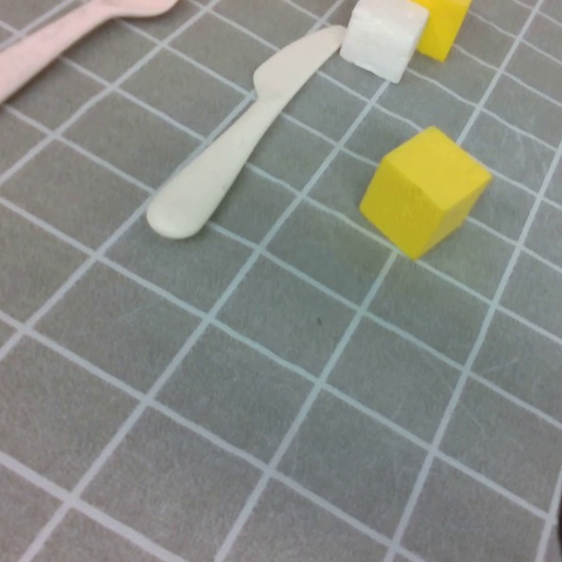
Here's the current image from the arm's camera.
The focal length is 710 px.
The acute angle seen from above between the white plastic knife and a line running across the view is 65°.
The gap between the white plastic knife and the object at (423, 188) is 51 millimetres.
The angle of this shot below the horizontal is 54°.
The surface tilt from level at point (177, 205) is 0°.
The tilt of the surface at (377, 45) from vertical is 6°.
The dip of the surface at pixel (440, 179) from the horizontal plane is 2°.
